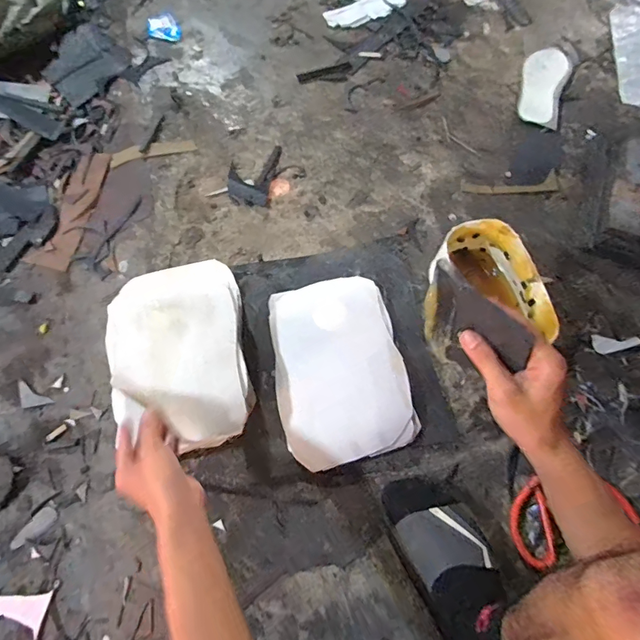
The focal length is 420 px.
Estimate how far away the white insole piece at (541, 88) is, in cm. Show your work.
Edge pixels: (553, 47), (532, 124)
Physical size ≈ 16.5 cm
Size in pixels = √((553 − 532)² + (124 − 47)²) = 80 px
Depth = focal length × physical size / size in pixels = 420 × 16.5 / 80 = 86.6 cm
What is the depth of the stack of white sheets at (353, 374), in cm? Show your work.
Edge pixels: (315, 283), (360, 460)
Physical size ≈ 28.6 cm
Size in pixels = √((360 − 315)² + (460 − 283)²) = 183 px
Depth = focal length × physical size / size in pixels = 420 × 28.6 / 183 = 65.6 cm
